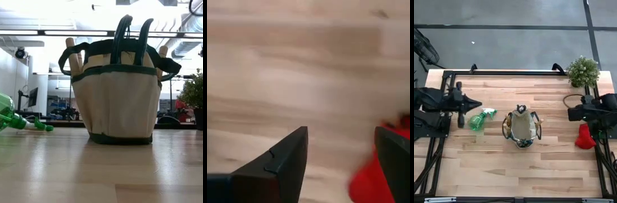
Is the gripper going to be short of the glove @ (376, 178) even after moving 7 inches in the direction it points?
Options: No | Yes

No

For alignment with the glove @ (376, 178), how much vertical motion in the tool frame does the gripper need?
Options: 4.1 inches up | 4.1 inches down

4.1 inches down

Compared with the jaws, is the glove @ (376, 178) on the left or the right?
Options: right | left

right

